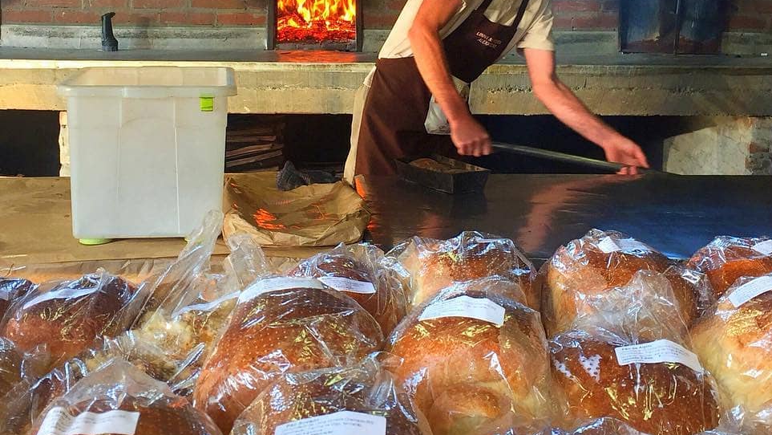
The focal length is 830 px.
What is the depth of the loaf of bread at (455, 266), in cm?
147.6
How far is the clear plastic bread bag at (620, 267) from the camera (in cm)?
143.9
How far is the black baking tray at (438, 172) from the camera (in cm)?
238.7
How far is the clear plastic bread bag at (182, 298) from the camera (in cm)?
130.0
